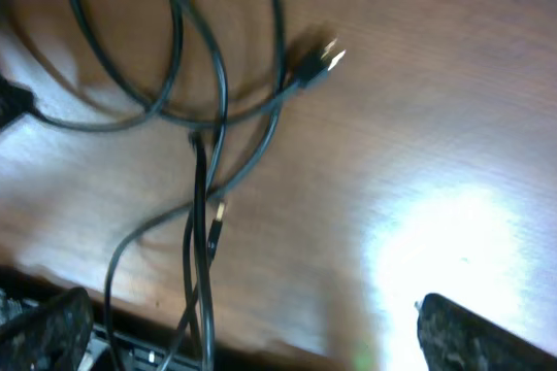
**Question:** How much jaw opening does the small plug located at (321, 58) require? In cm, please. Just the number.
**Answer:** 1.6

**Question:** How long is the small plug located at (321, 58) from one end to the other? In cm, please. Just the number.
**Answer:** 2.9

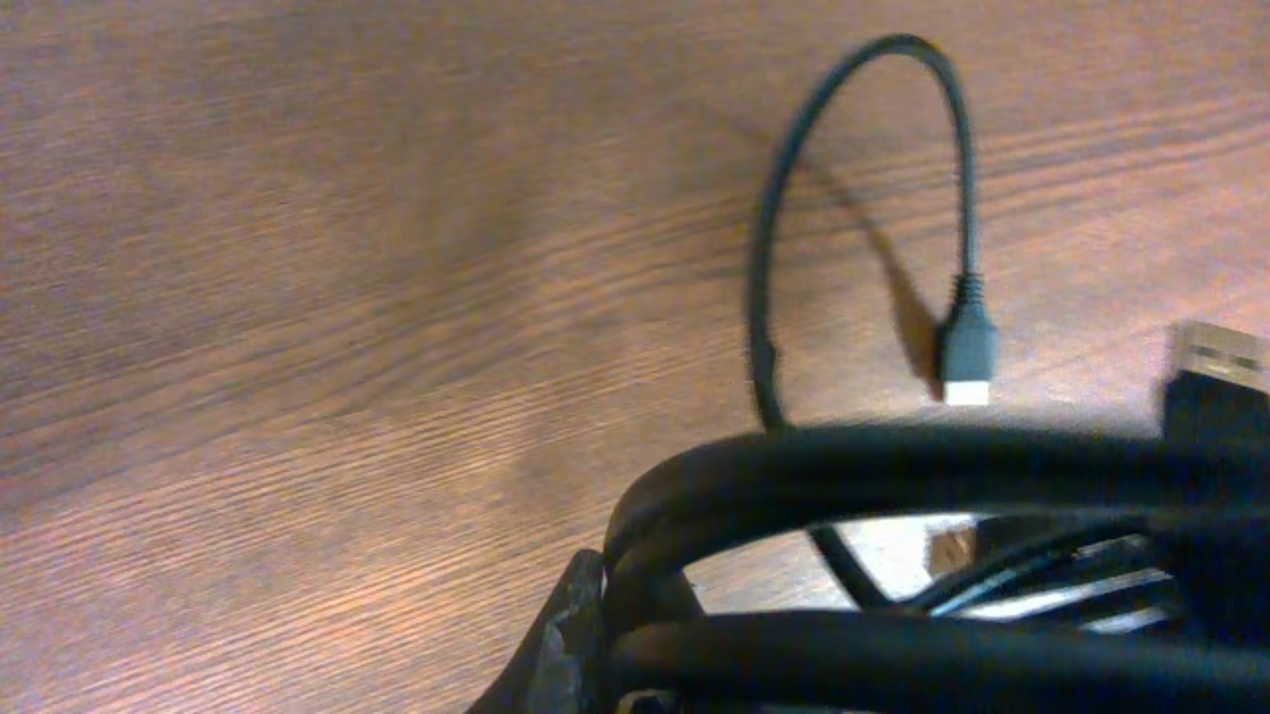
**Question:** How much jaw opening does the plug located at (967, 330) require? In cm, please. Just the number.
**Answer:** 2.3

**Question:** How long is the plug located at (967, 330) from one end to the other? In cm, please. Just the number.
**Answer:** 5.4

